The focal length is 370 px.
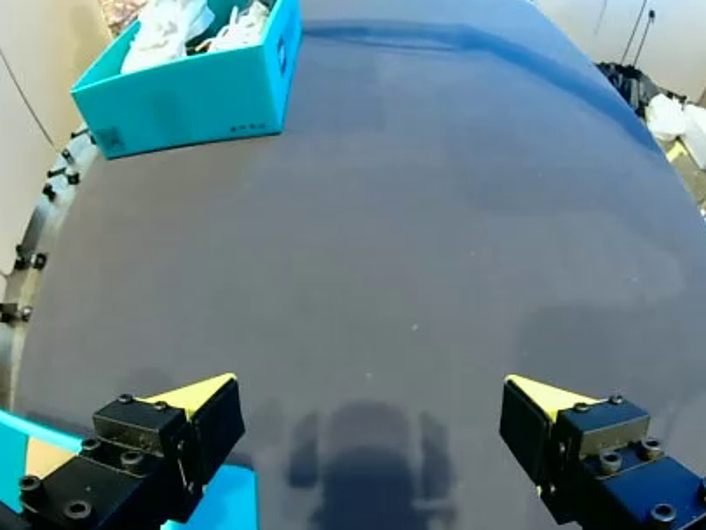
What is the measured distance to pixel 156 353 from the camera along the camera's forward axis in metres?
0.325

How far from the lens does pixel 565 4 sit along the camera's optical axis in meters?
1.540

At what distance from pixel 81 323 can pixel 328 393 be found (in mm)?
301

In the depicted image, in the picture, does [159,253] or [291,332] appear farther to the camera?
[159,253]

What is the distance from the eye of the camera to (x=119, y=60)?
0.466m

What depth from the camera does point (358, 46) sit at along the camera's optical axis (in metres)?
0.609

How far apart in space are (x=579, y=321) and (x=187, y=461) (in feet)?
1.203

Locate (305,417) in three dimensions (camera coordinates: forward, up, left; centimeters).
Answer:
(29.4, -13.0, 4.1)

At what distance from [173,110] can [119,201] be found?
145 mm

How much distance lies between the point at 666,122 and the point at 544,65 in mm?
1890

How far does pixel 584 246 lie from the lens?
367 millimetres

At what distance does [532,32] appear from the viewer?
670mm

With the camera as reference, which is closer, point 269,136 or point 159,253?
point 159,253

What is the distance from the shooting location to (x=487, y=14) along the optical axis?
0.717 m

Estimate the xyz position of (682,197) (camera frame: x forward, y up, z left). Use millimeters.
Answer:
(400, 97, -517)

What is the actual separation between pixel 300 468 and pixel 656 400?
0.356 meters

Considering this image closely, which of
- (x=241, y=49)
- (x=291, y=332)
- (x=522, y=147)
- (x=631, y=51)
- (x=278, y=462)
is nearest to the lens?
(x=278, y=462)

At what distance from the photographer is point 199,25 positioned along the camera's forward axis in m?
0.497

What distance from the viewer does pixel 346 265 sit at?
36.9 centimetres

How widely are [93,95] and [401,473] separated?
1.880ft

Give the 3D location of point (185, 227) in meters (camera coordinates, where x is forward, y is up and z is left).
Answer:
(0.403, 0.042, 0.198)

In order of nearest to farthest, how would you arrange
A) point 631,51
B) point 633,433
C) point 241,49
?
point 633,433 → point 241,49 → point 631,51

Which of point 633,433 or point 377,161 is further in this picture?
point 377,161
